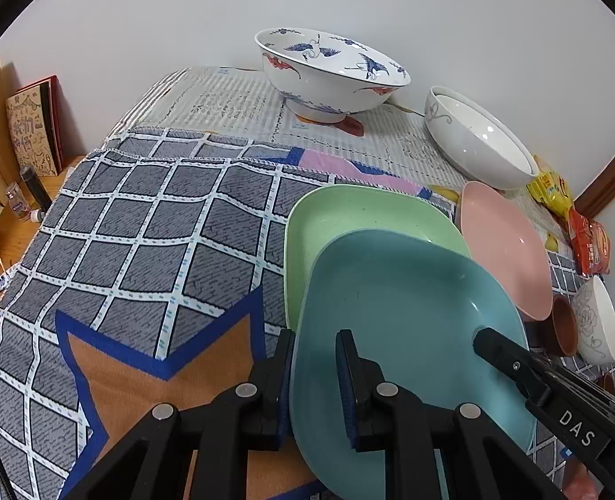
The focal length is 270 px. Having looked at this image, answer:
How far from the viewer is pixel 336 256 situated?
143 millimetres

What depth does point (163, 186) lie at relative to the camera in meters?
0.181

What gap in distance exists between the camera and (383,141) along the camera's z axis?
300 millimetres

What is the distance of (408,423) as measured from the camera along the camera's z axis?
5.8 cm

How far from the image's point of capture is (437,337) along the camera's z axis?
5.72 inches

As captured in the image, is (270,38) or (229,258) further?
(270,38)

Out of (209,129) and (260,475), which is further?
(209,129)

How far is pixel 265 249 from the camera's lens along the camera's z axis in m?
0.174

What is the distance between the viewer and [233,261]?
0.515 ft

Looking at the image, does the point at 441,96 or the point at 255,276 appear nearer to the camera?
the point at 255,276

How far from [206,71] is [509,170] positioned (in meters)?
0.423

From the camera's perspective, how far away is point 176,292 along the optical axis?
131mm

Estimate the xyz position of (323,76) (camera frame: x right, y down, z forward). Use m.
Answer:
(0.013, -0.153, 0.206)

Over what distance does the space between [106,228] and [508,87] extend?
0.585 meters

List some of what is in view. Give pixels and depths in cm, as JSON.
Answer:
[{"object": "teal plate", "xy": [408, 315], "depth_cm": 14.9}, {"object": "grey checked cloth", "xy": [141, 235], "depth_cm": 15.4}, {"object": "pale striped mat", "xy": [239, 102], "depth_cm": 28.0}, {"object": "green plate", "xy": [350, 213], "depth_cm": 18.9}]

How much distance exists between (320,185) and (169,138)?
15.0cm

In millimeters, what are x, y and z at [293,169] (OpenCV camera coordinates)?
(-11, -65, 214)

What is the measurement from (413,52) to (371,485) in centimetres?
48.3
